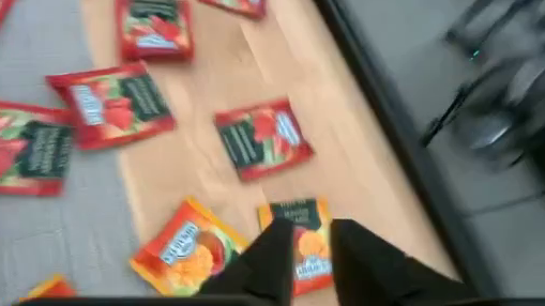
Compare the spot at (166, 271) with the spot at (242, 224): which one is closer to the camera? the spot at (166, 271)
how far away is the spot at (62, 41) from the orange sachet at (302, 234)
Roughly is fine. roughly 25 cm
Can you see whether the spot at (263, 165) or the spot at (263, 32) is farther from the camera? the spot at (263, 32)
Say the depth of the orange sachet at (302, 234). Roughly is fine. roughly 29 cm
What is the depth value of the spot at (75, 208)? Roughly is fine. roughly 23 cm
Estimate how far from the lens the spot at (288, 143) is. Roughly is fine. roughly 32 cm
What is the distance between the camera and the spot at (62, 41)? Roughly is fine. roughly 28 cm
What's the length of the vector from the spot at (166, 271) to the spot at (242, 224)? Roughly is fine. roughly 7 cm
